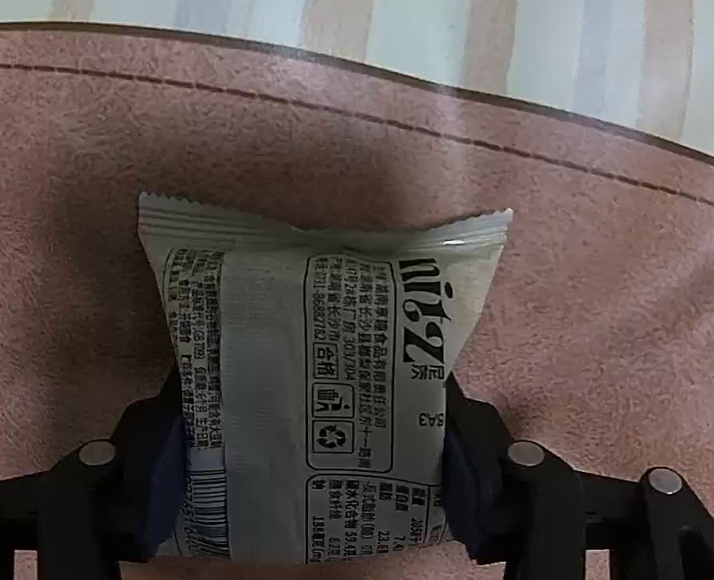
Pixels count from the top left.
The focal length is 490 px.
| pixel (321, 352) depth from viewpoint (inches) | 4 |
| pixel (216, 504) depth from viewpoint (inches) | 4 |
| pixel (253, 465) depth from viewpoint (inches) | 4 |
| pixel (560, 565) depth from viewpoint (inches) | 2 |
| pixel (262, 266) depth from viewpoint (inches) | 4 |
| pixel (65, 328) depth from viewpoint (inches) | 5 |
